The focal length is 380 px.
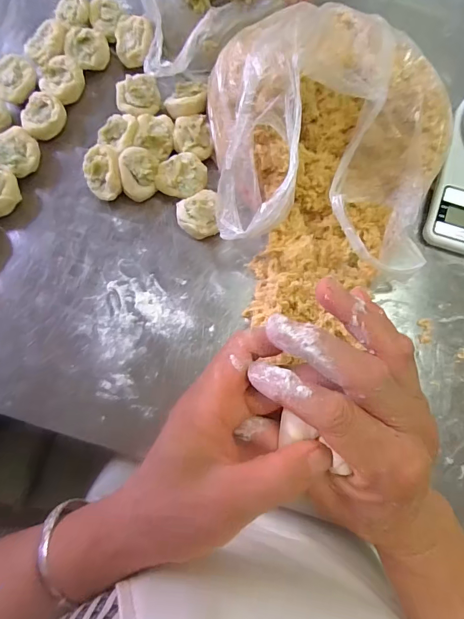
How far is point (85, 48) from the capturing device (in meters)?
0.429

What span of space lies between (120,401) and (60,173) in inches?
10.09

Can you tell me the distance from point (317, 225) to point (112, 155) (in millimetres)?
223

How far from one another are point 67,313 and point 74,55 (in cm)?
28.9

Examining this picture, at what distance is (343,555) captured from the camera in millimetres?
307

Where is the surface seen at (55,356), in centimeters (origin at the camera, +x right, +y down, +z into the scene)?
(-17.3, 4.6, 37.5)

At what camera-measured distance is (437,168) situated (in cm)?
37.6

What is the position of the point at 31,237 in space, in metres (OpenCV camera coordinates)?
(-0.212, -0.076, 0.404)

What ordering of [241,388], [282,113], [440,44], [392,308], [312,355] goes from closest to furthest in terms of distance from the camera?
[312,355] → [241,388] → [282,113] → [392,308] → [440,44]

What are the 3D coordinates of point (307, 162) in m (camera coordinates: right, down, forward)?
(0.076, -0.149, 0.388)

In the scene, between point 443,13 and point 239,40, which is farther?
point 443,13

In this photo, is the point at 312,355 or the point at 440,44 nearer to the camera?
the point at 312,355

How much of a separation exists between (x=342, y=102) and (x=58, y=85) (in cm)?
30.6

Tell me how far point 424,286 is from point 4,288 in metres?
0.437

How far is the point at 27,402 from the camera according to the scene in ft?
1.192

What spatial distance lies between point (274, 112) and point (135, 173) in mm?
156

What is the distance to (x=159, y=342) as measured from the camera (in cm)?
38.0

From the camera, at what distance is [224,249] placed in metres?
0.408

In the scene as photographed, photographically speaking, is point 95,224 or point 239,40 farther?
point 95,224

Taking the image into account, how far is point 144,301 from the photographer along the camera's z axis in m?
0.390

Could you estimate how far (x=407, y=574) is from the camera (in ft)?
0.747

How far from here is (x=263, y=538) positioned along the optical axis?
30.1 cm

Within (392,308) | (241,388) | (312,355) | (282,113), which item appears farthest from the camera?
(392,308)
